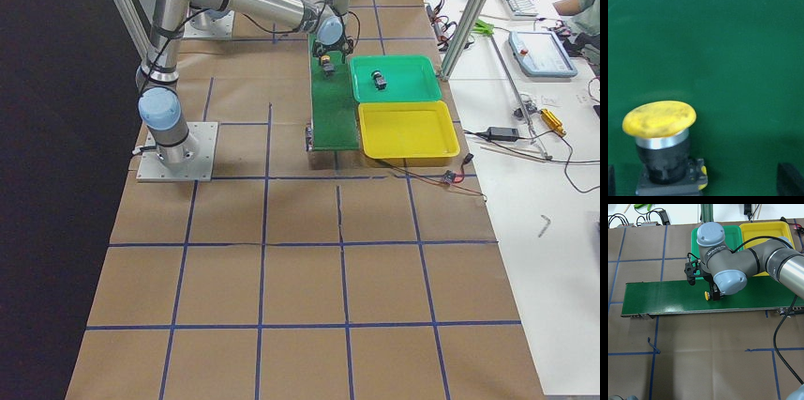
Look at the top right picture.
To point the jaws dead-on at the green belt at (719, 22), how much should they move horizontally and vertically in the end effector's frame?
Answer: Right: 1.3 cm, then up: 8.8 cm
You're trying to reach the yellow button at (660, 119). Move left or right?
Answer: Left
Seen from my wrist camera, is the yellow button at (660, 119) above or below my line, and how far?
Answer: Up: 3.6 cm
